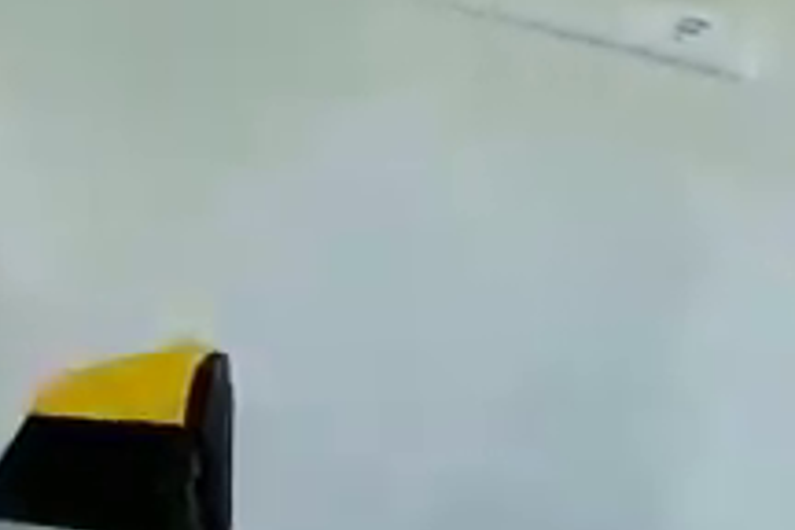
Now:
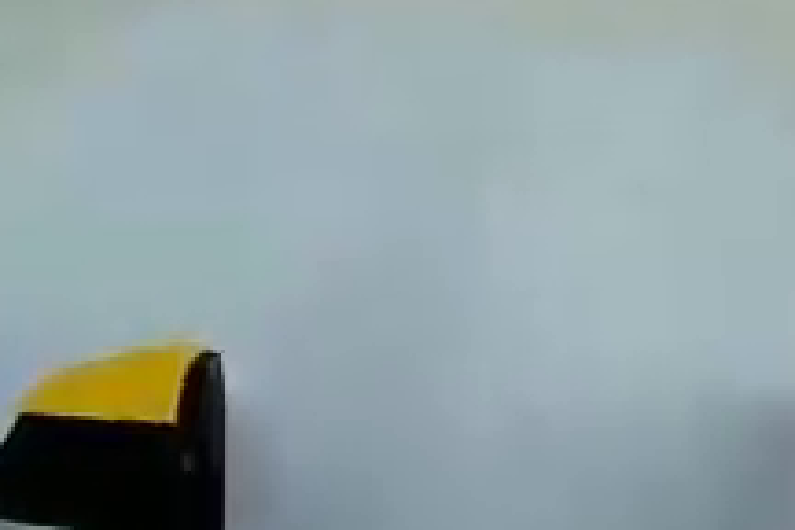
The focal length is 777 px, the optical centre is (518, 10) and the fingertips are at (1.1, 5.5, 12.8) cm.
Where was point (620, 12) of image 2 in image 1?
[751, 131]
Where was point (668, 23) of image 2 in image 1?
[792, 143]
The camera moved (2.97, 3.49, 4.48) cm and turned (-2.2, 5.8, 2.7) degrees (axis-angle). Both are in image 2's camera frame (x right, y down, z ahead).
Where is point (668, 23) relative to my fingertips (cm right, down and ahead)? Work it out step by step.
In image 1: (792, 143)
Lens distortion: too large to triangulate
Depth ≈ 25.4 cm
Right of the camera = (x - centre x) × depth / focal length = (668 - 518) × 25.4 / 777 = 4.9 cm
Down from the camera = (y - centre y) × depth / focal length = (23 - 10) × 25.4 / 777 = 0.4 cm
From the fingertips = (right, down, depth) - fingertips = (4.9, 0.4, 25.4) - (1.1, 5.5, 12.8) = (3.8, -5.1, 12.6) cm
Between the fingers? no
